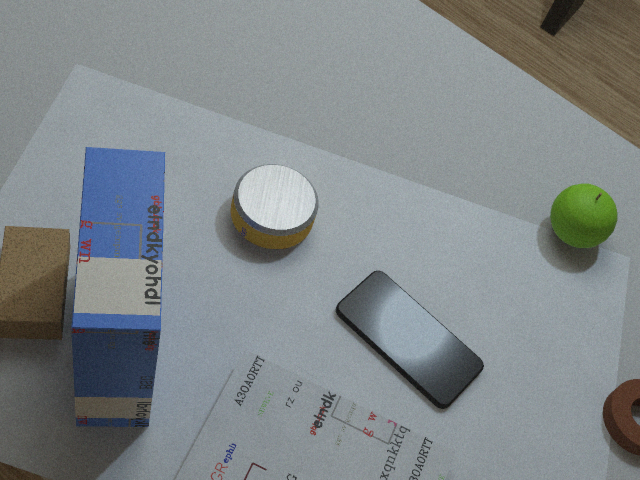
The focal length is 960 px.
- Length of the straight line joining the point at (270, 448) and the phone at (410, 339) (meters)? Return JSON.
- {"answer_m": 0.182}
- What's the depth to the can at (274, 206) (meters)? Return JSON.
- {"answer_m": 0.935}
- Based on this photo, what's the distance between the point at (194, 313) and the point at (13, 453) (meters)? Return JSON.
- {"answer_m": 0.202}
- What's the camera's distance to the box at (118, 287) (meters)? Return JSON.
- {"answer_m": 0.684}
- For this image, determine the depth of the point at (341, 28). Use meters. Return JSON.
- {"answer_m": 1.131}
- Is it more than 0.42 meters from the camera to the phone at (410, 339)? Return JSON.
- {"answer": true}
- What's the z-distance of the point at (13, 453) from the camera (meters)? Return JSON.
- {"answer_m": 0.796}
- Give me the depth of the point at (270, 448). Use meters. Return JSON.
- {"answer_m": 0.821}
